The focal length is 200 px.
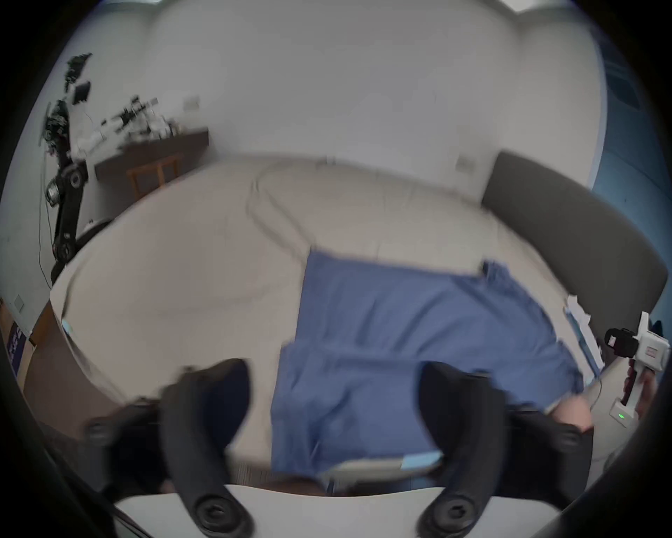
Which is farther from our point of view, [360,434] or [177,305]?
[177,305]

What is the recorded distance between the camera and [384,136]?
1.132 meters

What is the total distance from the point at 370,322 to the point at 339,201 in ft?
1.740

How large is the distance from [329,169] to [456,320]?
1.092m

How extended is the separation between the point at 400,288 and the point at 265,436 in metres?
0.351

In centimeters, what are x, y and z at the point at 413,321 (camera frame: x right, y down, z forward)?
(13.8, 9.2, 33.4)

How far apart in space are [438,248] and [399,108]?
108.3cm

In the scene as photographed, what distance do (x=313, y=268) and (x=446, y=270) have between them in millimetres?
356

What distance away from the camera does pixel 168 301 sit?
0.891ft

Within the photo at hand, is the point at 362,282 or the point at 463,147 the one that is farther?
the point at 463,147

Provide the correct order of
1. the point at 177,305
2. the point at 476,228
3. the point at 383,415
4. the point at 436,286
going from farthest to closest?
1. the point at 476,228
2. the point at 436,286
3. the point at 177,305
4. the point at 383,415

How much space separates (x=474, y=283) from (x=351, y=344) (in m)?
0.397

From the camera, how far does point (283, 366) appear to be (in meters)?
0.242

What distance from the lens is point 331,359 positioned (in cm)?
26.1

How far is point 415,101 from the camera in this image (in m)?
0.941

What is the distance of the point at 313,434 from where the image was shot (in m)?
0.180

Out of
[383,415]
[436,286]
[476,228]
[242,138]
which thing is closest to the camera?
[383,415]

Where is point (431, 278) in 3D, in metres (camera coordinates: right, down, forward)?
(0.225, 0.022, 0.441)

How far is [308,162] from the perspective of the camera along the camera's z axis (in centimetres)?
120.7

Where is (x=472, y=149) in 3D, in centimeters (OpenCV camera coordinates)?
(101.5, -90.1, 107.8)

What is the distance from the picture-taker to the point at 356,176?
109.2 cm

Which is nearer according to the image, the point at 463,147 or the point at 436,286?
the point at 436,286

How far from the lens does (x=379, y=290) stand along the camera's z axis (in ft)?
1.257
